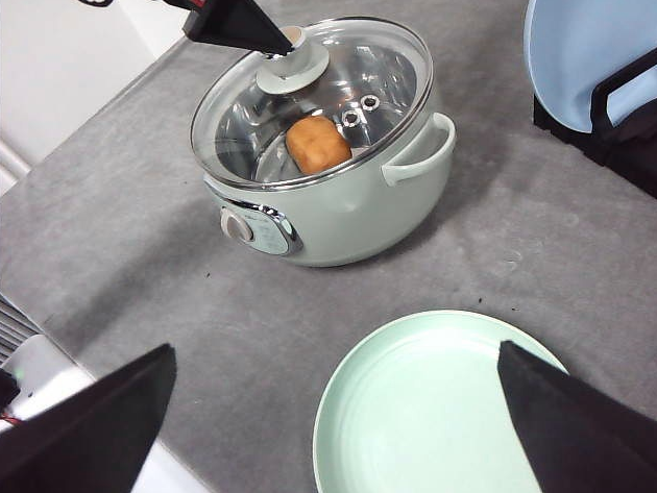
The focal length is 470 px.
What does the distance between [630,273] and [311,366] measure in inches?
11.20

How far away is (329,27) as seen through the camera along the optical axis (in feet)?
1.65

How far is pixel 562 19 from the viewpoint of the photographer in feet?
1.39

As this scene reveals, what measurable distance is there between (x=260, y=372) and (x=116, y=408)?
0.36 meters

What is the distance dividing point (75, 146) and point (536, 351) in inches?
30.89

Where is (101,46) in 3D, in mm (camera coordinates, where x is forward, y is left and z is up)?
(1439, 683, 603)

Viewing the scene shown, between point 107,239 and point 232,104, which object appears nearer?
point 232,104

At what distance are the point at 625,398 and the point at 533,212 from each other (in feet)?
0.61

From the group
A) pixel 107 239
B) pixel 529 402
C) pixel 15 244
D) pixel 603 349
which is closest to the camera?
pixel 529 402

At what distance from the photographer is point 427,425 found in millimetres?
364

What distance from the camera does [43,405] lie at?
0.51 m

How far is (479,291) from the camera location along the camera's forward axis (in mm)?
423

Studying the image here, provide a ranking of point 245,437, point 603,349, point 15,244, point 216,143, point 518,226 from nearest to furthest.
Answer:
point 603,349, point 245,437, point 518,226, point 216,143, point 15,244

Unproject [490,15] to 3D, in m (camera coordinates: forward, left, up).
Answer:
(0.665, -0.229, 0.328)

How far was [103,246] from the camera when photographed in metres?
0.63

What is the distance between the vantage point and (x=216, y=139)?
48.8 centimetres

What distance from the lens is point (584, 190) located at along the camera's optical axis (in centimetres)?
45.0

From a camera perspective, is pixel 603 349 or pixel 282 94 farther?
pixel 282 94

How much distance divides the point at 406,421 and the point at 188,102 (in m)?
0.63

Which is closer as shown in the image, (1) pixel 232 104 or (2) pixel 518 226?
(2) pixel 518 226

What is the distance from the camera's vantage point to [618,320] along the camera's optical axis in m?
0.37

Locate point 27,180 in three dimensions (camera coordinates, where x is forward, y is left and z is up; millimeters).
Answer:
(796, 499, 109)

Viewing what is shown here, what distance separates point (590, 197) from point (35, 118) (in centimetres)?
147.3
